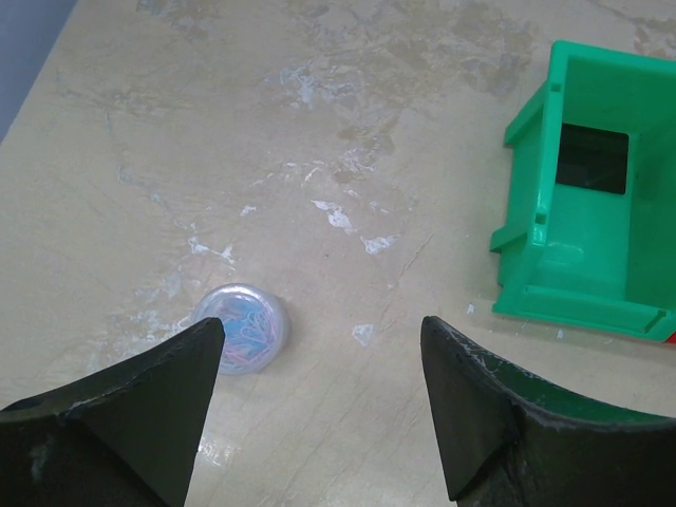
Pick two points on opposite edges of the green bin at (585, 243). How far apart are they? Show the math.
Actual size ≈ 18.9 cm
Opposite edges: (583, 45), (583, 325)
Apparent size = 325 − 45 = 280 px
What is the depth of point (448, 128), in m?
0.343
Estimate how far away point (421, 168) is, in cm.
33.7
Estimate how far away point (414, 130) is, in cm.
34.2
